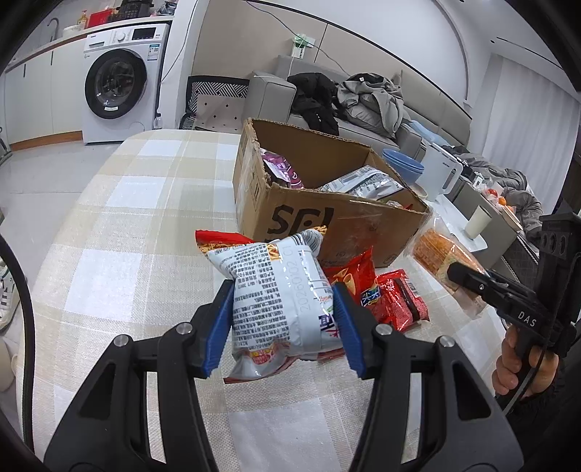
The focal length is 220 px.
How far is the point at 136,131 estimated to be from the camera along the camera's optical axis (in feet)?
5.652

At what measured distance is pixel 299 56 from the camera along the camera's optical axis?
2.151 metres

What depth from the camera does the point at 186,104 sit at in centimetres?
224.5

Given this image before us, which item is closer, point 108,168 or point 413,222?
point 413,222

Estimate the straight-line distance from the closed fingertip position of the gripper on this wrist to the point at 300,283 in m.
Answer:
0.020

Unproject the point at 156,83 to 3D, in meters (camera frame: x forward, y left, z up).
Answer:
(1.468, 1.191, 1.356)

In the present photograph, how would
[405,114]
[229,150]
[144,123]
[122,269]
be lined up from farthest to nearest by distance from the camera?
1. [405,114]
2. [144,123]
3. [229,150]
4. [122,269]

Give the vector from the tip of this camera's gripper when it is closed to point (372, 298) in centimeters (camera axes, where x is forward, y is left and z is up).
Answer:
(11.7, -10.2, -4.4)

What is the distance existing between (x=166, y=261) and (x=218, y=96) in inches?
107.15

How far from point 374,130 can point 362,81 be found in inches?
25.58

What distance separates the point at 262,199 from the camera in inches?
9.31

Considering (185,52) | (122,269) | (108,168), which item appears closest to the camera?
(122,269)

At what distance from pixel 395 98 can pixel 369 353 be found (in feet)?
9.557

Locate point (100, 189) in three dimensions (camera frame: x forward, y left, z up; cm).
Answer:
(32.9, 37.1, 8.5)

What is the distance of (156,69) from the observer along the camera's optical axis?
1362mm

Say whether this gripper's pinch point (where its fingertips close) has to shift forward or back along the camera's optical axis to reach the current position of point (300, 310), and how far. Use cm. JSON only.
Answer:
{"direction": "back", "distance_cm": 2.5}

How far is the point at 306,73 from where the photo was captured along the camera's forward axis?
179.1cm

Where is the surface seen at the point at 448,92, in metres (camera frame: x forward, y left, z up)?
(2.765, -2.993, 2.582)

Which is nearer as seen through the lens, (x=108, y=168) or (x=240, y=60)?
(x=108, y=168)

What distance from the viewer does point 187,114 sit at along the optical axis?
7.670 ft

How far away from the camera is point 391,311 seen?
28.6 cm

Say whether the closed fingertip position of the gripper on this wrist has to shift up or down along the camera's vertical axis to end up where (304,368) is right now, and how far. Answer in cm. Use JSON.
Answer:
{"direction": "down", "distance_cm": 11.7}

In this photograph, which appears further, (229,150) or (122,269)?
(229,150)

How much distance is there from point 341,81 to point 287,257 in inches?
120.27

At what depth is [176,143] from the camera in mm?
538

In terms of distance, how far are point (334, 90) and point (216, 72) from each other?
139.1cm

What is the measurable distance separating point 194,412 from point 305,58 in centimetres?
306.5
